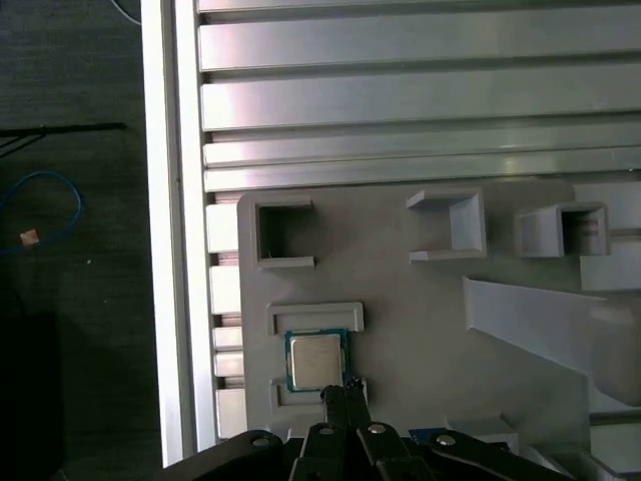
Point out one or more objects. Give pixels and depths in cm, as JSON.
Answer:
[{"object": "slatted metal worktop", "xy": [401, 100], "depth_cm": 26.2}, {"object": "grey parts holder", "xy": [421, 332], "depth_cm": 25.2}, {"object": "cpu", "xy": [317, 362], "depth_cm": 23.7}]

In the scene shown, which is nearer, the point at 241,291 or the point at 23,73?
the point at 241,291

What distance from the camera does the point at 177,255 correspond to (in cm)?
26.2

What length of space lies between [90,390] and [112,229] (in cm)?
45.7

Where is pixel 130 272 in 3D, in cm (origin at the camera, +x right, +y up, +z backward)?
(-53.4, -7.4, -112.0)

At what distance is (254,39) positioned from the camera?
26.2cm

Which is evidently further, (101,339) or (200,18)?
(101,339)

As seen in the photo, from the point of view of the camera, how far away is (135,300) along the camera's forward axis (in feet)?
3.66

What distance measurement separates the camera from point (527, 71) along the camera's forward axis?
0.861ft

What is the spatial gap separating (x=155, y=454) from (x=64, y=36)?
4.036 ft

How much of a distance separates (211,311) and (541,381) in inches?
8.56

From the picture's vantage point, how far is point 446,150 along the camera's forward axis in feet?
0.86

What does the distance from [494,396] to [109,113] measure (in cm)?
123.4

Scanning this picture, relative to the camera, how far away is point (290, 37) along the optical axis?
0.26 meters

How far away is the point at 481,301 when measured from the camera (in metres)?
0.23

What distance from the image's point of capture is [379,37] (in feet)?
0.86

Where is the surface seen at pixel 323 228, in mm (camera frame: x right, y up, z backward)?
(3, 11, -253)
